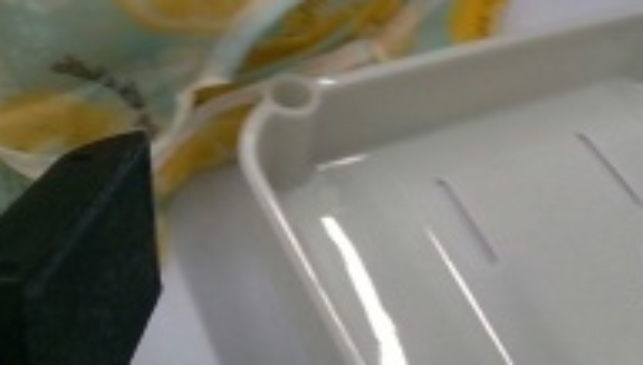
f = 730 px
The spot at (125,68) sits 19.8 centimeters from the camera.
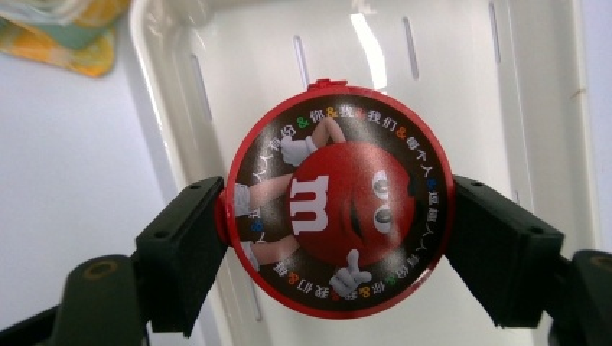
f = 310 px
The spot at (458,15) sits 18.0 centimeters from the camera.
